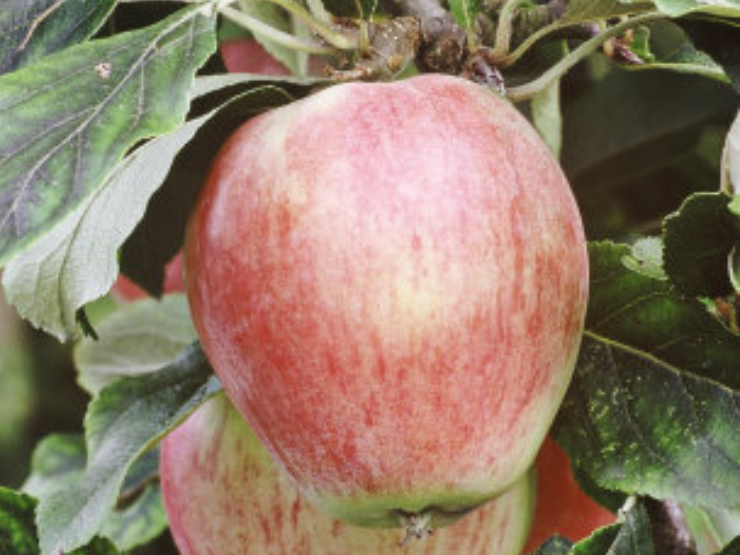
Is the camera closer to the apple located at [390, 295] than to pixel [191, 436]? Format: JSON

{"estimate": true}

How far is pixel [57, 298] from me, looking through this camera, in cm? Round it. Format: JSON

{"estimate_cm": 43}

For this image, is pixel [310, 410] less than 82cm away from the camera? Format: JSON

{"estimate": true}

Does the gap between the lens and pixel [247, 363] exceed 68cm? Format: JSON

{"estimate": false}

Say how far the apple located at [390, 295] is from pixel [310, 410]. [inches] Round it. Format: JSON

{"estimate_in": 1}

